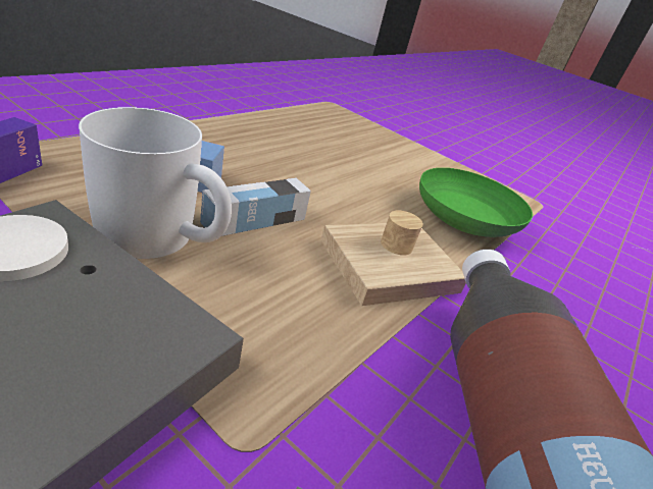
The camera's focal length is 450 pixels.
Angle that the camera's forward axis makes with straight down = 57 degrees
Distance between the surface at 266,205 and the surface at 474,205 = 234 millimetres
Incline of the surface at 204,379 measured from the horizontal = 90 degrees
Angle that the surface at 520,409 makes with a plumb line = 39 degrees
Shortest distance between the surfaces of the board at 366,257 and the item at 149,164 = 86 millimetres
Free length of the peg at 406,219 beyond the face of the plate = 24 millimetres
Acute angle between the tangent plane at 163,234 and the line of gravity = 5 degrees
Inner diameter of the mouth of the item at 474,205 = 109 millimetres
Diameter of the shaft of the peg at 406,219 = 26 millimetres
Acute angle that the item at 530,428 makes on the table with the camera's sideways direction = 87 degrees
